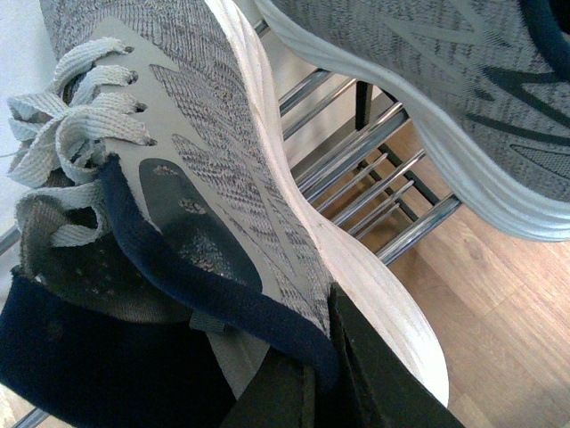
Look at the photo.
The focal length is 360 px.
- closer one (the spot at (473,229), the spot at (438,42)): The spot at (438,42)
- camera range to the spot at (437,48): 5 in
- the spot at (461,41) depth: 5 in
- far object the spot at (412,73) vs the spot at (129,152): The spot at (412,73)
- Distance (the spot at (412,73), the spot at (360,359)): 5 in
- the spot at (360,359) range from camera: 3 in
